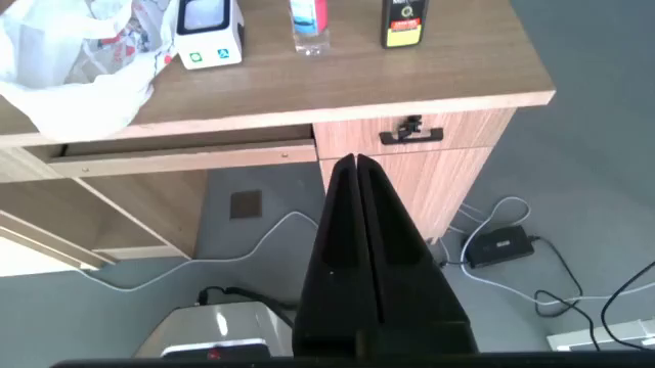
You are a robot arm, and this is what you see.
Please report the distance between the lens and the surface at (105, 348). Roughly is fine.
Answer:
Looks like 40 in.
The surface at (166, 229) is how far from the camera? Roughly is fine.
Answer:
40 in or so.
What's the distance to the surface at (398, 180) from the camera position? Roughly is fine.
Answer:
About 28 in from the camera.
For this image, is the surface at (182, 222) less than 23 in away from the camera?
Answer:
no
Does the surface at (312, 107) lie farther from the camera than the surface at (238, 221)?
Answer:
no
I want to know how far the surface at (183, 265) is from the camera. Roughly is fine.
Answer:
Close to 45 in.
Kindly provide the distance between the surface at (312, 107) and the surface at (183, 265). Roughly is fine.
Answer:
Roughly 35 in in a straight line.
